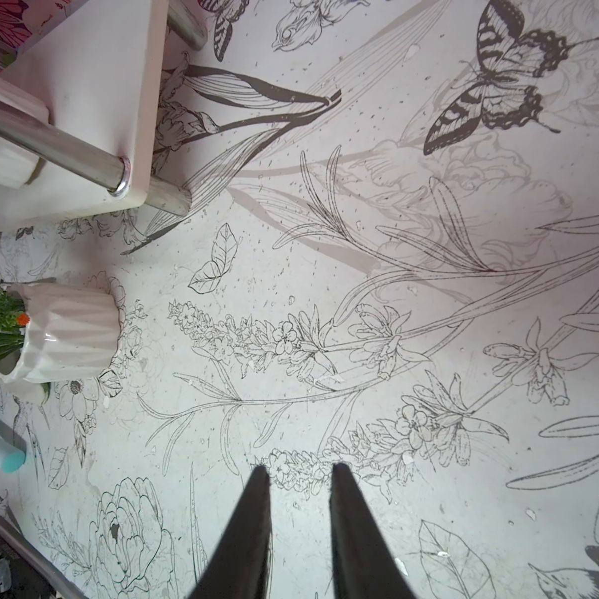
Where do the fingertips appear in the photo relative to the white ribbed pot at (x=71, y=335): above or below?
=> Below.
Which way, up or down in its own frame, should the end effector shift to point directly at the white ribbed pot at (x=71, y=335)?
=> Down.
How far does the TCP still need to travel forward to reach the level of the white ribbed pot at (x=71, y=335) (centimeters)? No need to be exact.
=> About 20 centimetres.
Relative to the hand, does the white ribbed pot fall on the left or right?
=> Left.
